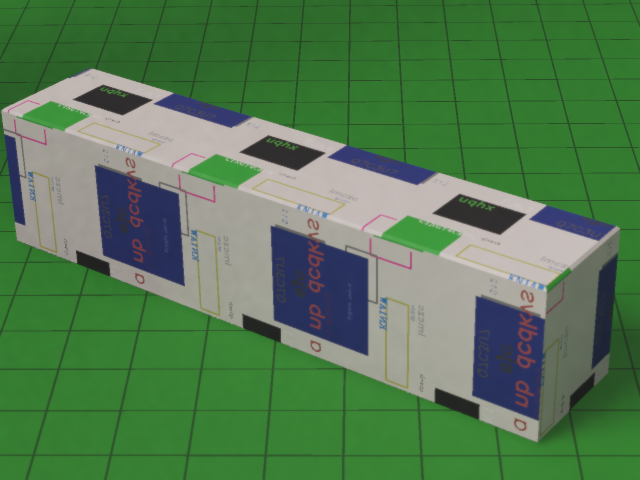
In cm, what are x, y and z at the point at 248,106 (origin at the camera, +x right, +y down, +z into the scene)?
(-2.7, -5.0, 60.3)

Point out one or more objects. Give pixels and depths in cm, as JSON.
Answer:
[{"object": "box", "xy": [320, 246], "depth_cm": 43.4}]

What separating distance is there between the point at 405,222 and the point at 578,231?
4.5 centimetres

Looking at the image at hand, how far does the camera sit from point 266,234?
44.5cm

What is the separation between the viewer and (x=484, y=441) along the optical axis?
419 millimetres

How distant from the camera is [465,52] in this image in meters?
0.645

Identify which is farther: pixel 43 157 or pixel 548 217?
pixel 43 157

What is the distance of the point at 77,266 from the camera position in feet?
1.643

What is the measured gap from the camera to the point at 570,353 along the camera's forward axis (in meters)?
0.418

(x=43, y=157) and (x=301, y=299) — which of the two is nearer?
(x=301, y=299)

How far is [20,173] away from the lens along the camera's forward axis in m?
0.499

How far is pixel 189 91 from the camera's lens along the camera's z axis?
61.6cm

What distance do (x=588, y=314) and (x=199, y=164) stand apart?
117 millimetres

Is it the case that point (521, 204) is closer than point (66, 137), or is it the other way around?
point (521, 204)

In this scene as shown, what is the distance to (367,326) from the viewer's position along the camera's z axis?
436mm

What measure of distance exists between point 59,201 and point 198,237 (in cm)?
5.6

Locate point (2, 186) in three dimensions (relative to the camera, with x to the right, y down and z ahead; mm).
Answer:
(-107, -18, 549)

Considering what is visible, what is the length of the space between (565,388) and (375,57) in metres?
0.250
